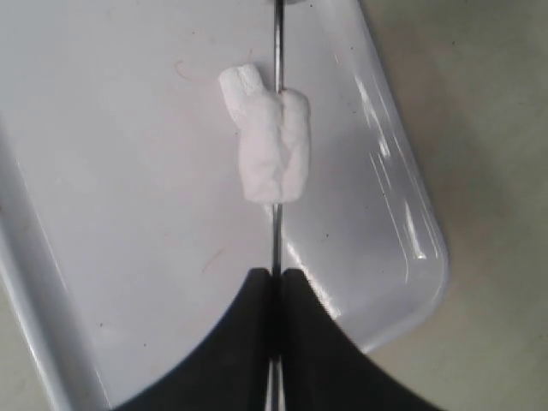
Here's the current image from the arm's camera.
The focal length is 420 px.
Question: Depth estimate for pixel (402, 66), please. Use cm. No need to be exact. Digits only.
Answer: 25

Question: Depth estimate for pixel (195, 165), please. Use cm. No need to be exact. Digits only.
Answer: 20

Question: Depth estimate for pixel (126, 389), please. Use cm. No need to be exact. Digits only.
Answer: 18

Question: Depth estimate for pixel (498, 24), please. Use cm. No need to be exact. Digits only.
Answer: 28

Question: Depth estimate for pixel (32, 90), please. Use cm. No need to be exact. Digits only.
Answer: 18

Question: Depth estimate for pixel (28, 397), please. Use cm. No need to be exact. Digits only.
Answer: 17

